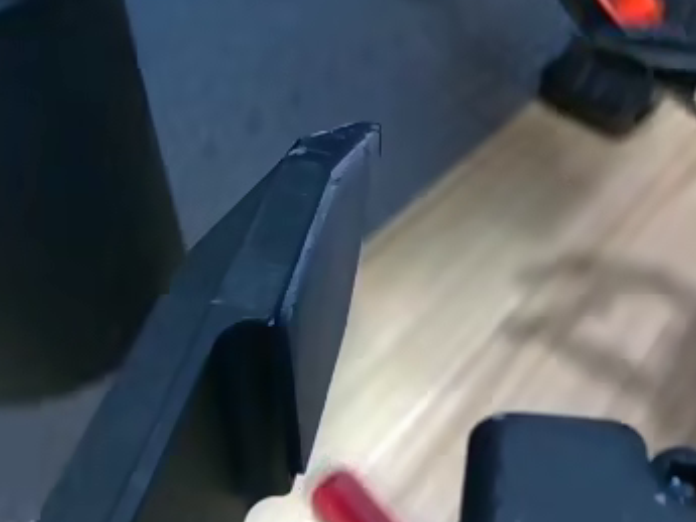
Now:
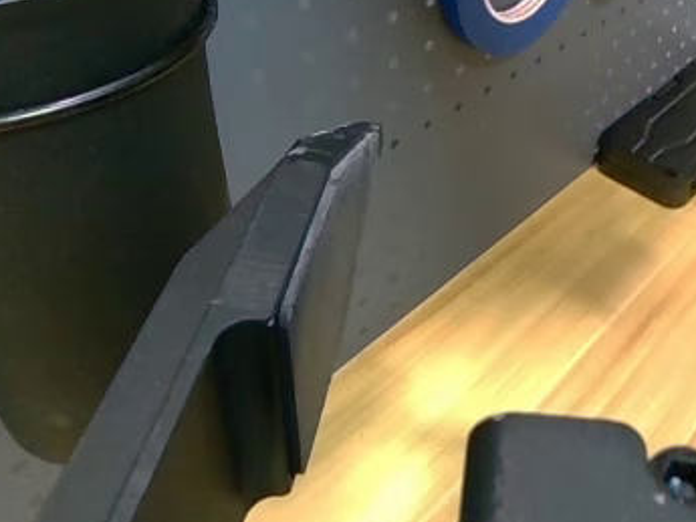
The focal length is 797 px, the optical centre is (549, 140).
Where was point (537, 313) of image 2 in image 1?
[480, 250]
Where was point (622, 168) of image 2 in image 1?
[564, 104]
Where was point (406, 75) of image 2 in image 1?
[339, 7]
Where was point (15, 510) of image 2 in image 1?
out of view
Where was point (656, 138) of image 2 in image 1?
[598, 72]
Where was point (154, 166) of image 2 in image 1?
[65, 86]
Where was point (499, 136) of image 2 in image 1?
[438, 71]
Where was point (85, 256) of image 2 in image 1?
out of view
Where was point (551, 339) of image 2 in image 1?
[497, 274]
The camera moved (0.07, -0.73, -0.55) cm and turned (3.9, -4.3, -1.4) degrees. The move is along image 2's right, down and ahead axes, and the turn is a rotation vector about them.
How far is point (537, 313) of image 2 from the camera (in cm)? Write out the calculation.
Same point in image 1: (480, 250)
Lens distortion: small
Without the rotation = (480, 250) rotated by (-3.9, 4.3, 1.4) degrees = (536, 304)
Disparity in y = 304 - 313 = -9 px, too small to triangulate
Depth ≈ 50.6 cm
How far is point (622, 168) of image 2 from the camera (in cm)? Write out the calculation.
Same point in image 1: (564, 104)
Lens distortion: small
Without the rotation = (564, 104) rotated by (-3.9, 4.3, 1.4) degrees = (624, 159)
Disparity in y = 159 - 168 = -9 px, too small to triangulate
Depth ≈ 61.3 cm
